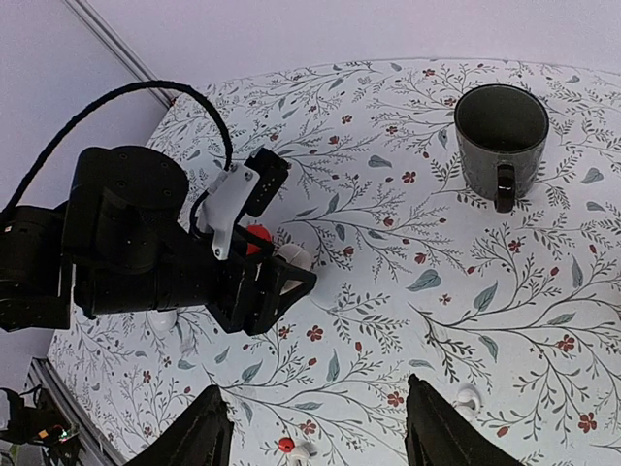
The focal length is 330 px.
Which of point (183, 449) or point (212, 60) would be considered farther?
point (212, 60)

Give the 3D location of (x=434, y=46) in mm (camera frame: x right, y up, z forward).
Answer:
(184, 278, 422)

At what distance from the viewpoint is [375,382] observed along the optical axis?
0.911 ft

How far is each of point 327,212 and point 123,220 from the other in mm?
261

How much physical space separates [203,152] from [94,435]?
521mm

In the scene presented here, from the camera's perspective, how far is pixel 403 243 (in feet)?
1.087

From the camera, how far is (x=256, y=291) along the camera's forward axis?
26.1 cm

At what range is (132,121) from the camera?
0.717 meters

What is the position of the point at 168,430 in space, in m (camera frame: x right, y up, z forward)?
(-0.035, -0.049, 0.066)

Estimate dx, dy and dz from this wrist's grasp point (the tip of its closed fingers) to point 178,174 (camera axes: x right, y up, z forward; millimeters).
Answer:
(-85, 88, 99)

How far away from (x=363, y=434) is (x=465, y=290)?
0.162 meters

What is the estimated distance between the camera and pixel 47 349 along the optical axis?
1.876 ft

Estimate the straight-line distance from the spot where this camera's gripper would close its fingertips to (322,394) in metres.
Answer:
0.224

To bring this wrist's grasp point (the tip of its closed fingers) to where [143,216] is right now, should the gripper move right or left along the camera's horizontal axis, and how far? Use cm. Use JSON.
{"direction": "left", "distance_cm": 9.1}

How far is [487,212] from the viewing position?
1.002ft

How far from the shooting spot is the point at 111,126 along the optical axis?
2.195 feet

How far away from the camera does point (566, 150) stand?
29.1 centimetres

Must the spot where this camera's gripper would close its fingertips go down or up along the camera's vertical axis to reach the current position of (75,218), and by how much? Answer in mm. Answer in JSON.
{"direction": "up", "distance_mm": 59}

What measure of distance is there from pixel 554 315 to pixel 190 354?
40.1 cm

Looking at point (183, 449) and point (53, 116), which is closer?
point (183, 449)

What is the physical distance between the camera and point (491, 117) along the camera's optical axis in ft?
0.954

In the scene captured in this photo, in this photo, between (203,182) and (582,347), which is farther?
(203,182)

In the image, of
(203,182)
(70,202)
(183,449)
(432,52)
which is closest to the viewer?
(183,449)

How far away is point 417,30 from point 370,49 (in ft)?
0.297

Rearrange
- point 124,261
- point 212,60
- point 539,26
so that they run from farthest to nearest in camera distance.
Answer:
1. point 212,60
2. point 539,26
3. point 124,261

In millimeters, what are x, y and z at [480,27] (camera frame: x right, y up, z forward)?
(234, 281, 357)

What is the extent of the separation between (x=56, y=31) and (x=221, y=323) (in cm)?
74.3
